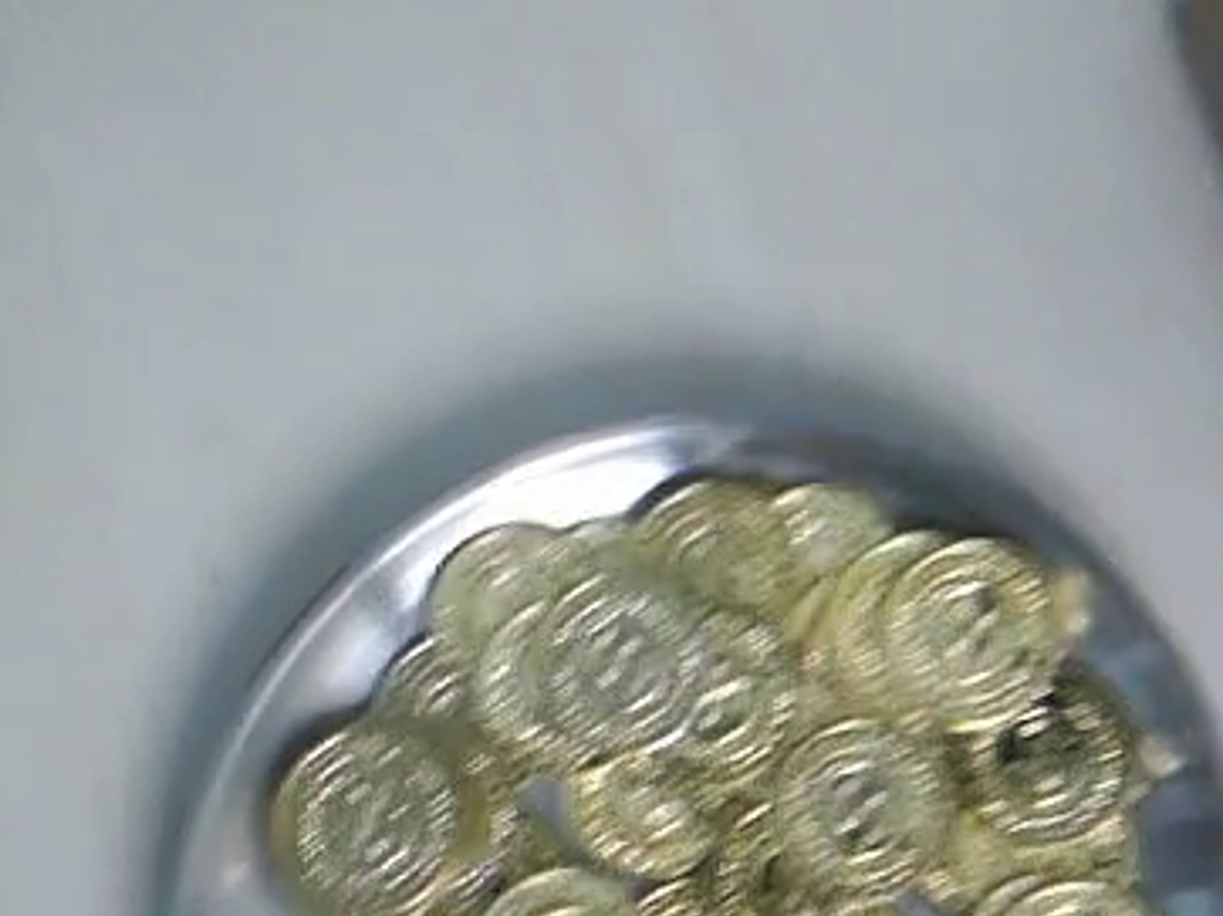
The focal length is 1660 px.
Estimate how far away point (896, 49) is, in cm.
34.2
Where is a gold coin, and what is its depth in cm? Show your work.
Pixel: (859, 792)
Endpoints: (861, 721), (861, 894)
Size in the image = 894 − 721 = 173 px
Real size ≈ 3.3 cm
Depth = focal length × real size ÷ size in the image = 1660 × 3.3 ÷ 173 = 31.7 cm
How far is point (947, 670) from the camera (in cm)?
31.8
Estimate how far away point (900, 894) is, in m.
0.316
